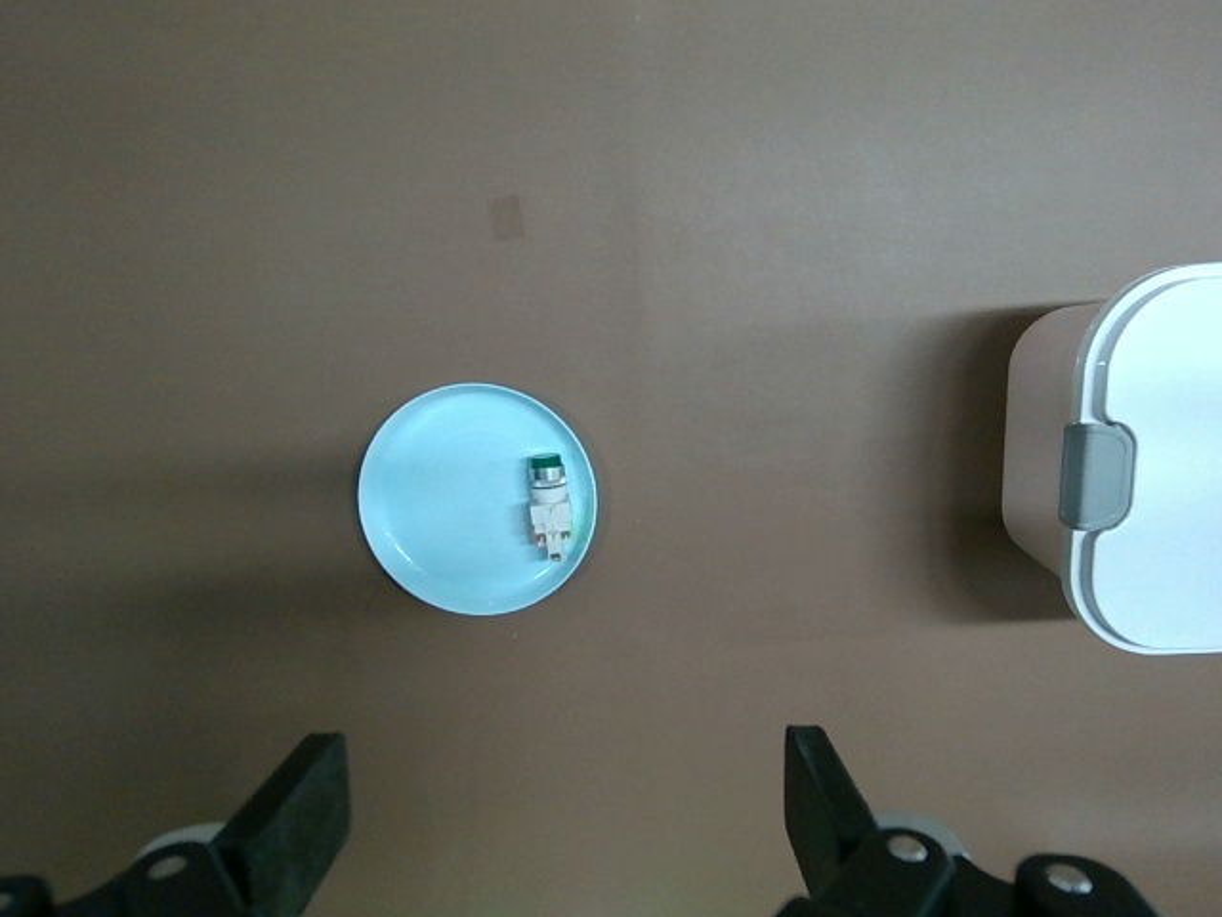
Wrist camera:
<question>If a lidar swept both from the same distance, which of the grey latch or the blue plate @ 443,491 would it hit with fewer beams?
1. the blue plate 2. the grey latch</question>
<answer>2</answer>
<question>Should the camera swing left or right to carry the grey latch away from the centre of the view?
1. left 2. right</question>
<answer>1</answer>
